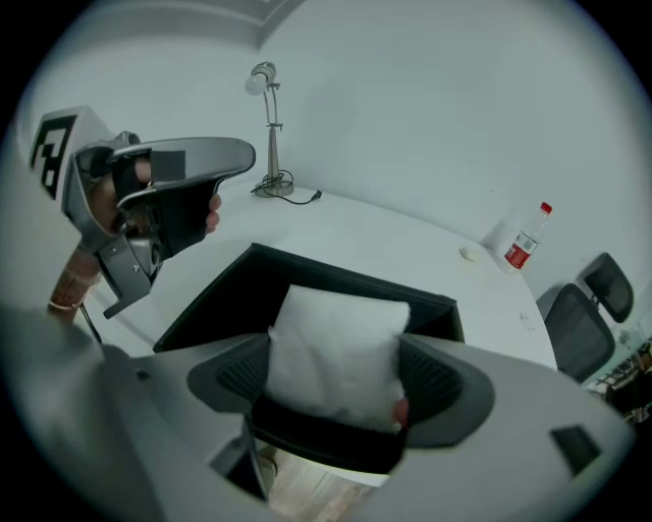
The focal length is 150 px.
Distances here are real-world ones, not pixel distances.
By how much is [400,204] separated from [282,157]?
549 millimetres

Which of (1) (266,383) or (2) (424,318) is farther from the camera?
(2) (424,318)

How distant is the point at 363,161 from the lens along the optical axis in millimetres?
472

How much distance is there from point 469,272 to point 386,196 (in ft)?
1.161

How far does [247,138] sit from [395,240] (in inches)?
31.70

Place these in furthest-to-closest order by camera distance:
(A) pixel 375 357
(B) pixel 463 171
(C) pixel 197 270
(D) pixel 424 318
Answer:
(B) pixel 463 171
(C) pixel 197 270
(D) pixel 424 318
(A) pixel 375 357

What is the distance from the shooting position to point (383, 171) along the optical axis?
458mm

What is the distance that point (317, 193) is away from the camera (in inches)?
20.14

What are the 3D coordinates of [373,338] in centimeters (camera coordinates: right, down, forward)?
(2.3, 4.2, 7.5)

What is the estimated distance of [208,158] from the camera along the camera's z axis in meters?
0.075

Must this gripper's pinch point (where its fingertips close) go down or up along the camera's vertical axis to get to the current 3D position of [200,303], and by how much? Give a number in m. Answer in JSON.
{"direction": "up", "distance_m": 0.020}

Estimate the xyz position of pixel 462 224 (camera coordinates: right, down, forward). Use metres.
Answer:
(0.441, -0.117, 0.415)

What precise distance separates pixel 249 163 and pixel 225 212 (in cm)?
40.1

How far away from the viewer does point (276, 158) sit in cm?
47.6

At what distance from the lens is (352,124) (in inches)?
16.26

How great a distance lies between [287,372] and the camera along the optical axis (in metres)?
0.074

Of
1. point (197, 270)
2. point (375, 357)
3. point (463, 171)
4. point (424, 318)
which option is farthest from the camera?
point (463, 171)

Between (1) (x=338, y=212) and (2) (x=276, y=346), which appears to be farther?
(1) (x=338, y=212)

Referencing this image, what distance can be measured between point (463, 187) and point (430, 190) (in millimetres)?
104

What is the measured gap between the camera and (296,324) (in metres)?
0.089

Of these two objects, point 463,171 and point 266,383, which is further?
point 463,171

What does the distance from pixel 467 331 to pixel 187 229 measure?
379 mm

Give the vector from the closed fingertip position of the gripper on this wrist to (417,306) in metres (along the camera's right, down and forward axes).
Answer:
(0.080, -0.014, 0.010)

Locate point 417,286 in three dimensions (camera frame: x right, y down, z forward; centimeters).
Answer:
(15.2, 4.7, 24.6)

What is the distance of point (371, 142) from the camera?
1.384ft

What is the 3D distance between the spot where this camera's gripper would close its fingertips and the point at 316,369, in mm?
34

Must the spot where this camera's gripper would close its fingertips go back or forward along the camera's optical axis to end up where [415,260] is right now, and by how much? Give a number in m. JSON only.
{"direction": "forward", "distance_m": 0.193}
